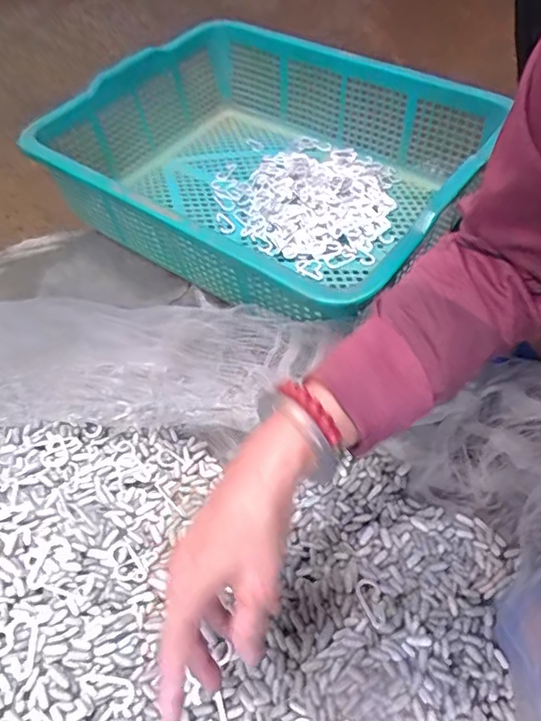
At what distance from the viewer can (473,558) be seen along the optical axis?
46.0cm

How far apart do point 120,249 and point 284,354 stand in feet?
0.923

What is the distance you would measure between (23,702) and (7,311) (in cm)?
38.1

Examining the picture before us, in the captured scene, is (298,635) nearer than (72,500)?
Yes

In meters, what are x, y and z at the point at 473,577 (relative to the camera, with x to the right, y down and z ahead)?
(0.162, 0.173, 0.453)

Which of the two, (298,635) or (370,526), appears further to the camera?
(370,526)

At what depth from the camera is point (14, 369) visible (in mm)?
584

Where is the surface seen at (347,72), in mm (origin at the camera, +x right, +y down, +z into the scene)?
(101, -381, 751)

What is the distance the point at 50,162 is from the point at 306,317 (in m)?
0.335

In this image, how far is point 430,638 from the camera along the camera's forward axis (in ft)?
1.318

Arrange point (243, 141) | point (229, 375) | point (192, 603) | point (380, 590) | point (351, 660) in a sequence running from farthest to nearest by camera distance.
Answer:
point (243, 141)
point (229, 375)
point (380, 590)
point (351, 660)
point (192, 603)

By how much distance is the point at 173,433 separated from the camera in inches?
20.90

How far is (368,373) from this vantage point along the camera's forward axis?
334mm

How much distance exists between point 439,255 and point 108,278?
1.462 ft

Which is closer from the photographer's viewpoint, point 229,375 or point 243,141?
point 229,375

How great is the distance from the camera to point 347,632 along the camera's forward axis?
39.6 cm

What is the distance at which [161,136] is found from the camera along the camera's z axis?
2.739 ft

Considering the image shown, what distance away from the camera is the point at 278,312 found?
0.556 meters

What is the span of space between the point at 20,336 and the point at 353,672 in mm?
452

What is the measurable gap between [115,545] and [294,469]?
20.5cm

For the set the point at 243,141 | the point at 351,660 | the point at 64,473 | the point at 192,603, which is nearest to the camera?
the point at 192,603

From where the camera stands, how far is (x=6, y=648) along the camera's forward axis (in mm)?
369

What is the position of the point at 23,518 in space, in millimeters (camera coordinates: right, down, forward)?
(-184, 117, 422)
